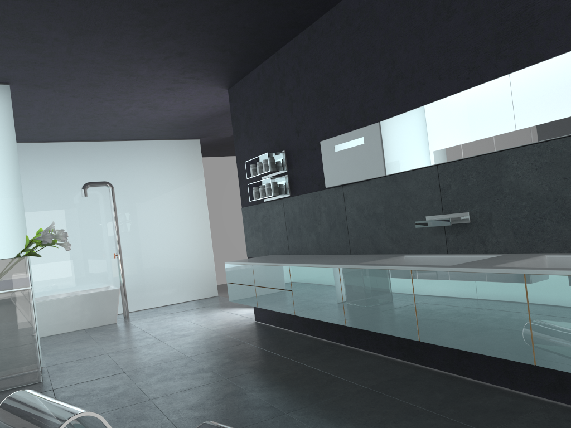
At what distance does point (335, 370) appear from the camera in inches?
193

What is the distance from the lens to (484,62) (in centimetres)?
379

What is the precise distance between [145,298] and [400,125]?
8.04 meters

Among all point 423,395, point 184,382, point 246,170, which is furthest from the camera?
point 246,170

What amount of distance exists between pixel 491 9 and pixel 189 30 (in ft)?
10.7

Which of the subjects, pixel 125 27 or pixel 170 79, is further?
pixel 170 79

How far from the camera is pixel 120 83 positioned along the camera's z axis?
23.2 feet

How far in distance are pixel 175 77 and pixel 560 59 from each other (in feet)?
17.2

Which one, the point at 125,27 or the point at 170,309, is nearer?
the point at 125,27

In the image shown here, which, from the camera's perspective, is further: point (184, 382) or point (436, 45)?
point (184, 382)

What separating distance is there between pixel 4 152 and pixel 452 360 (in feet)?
19.5

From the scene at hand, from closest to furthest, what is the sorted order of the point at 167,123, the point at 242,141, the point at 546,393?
1. the point at 546,393
2. the point at 242,141
3. the point at 167,123

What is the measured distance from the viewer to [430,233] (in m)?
4.44

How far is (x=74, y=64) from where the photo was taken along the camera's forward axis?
242 inches

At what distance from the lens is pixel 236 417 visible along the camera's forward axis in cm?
399

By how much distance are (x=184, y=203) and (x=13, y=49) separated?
20.6ft

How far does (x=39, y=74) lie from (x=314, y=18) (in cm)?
358

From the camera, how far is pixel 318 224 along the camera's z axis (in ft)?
19.8

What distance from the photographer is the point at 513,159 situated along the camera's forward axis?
364 centimetres

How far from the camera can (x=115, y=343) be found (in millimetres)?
7577

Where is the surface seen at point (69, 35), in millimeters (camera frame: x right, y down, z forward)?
(-2311, -2026, 5302)

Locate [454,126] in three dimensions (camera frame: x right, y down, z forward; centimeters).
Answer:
(138, -81, 406)

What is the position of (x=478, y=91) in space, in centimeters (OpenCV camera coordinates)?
(149, -103, 382)
